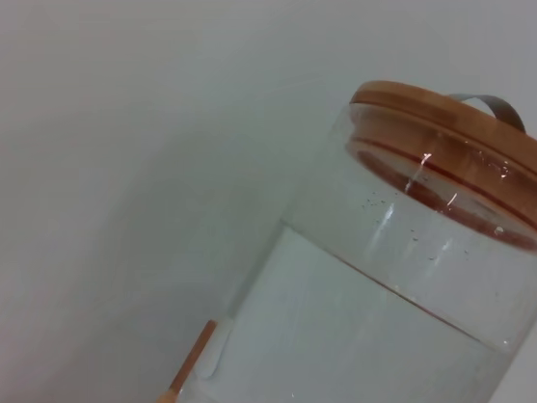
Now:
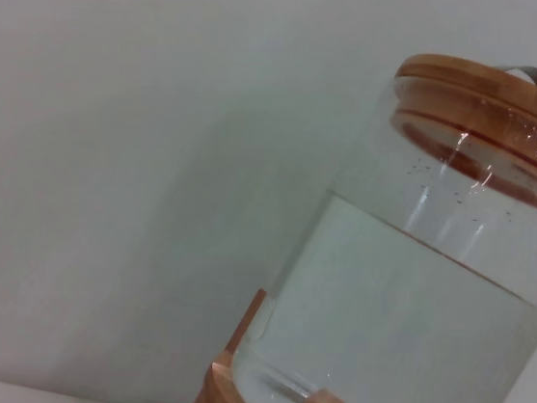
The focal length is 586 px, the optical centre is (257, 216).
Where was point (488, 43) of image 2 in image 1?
[447, 68]
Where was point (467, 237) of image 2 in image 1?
[422, 275]
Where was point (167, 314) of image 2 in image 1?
[111, 346]
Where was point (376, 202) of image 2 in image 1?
[329, 236]
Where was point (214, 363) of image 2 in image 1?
out of view
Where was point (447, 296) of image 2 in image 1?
[402, 337]
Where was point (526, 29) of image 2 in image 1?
[486, 55]
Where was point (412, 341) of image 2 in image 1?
[365, 385]
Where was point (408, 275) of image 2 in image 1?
[361, 314]
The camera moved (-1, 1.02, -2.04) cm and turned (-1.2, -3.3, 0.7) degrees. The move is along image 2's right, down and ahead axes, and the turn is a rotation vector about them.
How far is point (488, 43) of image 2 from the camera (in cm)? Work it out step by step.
Same point in image 1: (447, 68)
Lens distortion: small
Corrected for the turn = (447, 68) rotated by (1.2, 3.3, -0.7) degrees = (484, 49)
Parallax in y = 49 - 43 = 6 px, too small to triangulate
Depth ≈ 47.3 cm
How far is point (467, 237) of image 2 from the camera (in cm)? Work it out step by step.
Same point in image 1: (422, 275)
Lens distortion: small
Corrected for the turn = (422, 275) rotated by (1.2, 3.3, -0.7) degrees = (459, 261)
Parallax in y = 261 - 237 = 24 px
Pixels from centre = 261 - 216 = 45 px
Depth = (focal length × move down - pixels from centre × move ahead) / parallax = (586 × 1.02 - 45 × (-2.04)) / 24 = (597.72 - (-91.8)) / 24 = 689.52 / 24 = 28.7 cm
